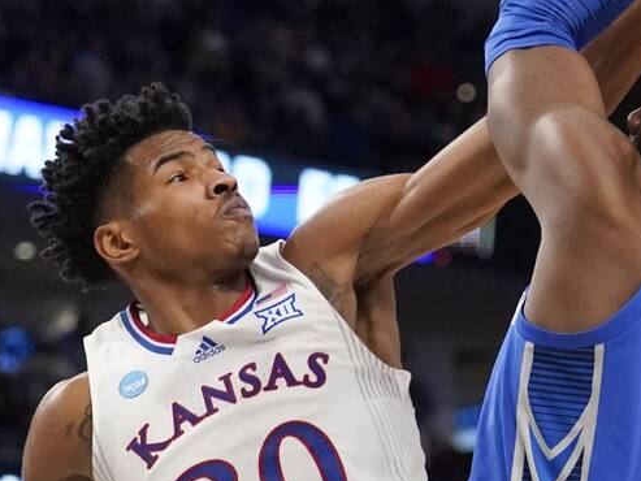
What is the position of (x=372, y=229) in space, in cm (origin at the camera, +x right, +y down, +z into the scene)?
(10, -2, 466)

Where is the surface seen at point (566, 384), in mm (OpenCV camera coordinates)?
(392, 229, 3672)

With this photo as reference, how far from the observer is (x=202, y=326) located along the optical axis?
457cm

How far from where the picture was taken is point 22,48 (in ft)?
67.5

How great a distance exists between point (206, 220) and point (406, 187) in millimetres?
403

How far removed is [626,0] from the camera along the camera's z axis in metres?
3.89

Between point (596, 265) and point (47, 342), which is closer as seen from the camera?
point (596, 265)

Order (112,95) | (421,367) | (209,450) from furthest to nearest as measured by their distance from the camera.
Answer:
1. (421,367)
2. (112,95)
3. (209,450)

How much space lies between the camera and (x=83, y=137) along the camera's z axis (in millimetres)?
4794

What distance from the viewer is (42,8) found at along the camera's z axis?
71.7 feet

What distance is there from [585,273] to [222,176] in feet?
4.10

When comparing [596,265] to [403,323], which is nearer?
[596,265]

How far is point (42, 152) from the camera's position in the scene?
19826 mm

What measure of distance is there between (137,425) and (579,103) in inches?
47.9

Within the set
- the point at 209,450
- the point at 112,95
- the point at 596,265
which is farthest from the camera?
the point at 112,95

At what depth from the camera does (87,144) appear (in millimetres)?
4809

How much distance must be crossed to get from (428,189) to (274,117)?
59.2ft

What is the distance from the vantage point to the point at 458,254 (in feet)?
75.5

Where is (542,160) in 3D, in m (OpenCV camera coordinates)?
(0.35, -0.13, 3.64)

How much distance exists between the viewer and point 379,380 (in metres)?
4.54

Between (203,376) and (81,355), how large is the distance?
15.6 m

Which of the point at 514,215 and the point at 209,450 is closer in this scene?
the point at 209,450

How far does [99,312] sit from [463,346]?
214 inches
